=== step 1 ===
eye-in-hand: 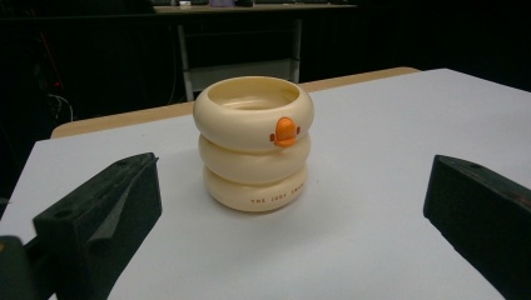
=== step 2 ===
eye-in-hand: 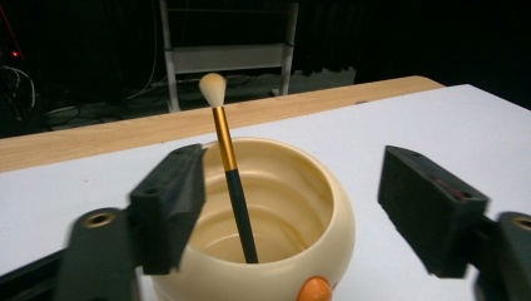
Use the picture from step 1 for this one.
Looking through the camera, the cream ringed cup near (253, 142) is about 0.200 m away.
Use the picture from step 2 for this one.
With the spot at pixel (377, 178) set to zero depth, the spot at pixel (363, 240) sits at -0.064 m.
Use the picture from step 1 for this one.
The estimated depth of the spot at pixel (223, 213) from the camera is 0.246 m.
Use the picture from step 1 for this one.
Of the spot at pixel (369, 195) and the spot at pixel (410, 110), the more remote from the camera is the spot at pixel (410, 110).
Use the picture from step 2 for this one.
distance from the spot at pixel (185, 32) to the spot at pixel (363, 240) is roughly 1.535 m
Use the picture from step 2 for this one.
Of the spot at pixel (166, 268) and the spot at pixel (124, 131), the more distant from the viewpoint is the spot at pixel (124, 131).
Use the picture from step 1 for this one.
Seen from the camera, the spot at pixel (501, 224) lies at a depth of 0.065 m.
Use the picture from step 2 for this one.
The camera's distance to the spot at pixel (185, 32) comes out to 1.478 m.
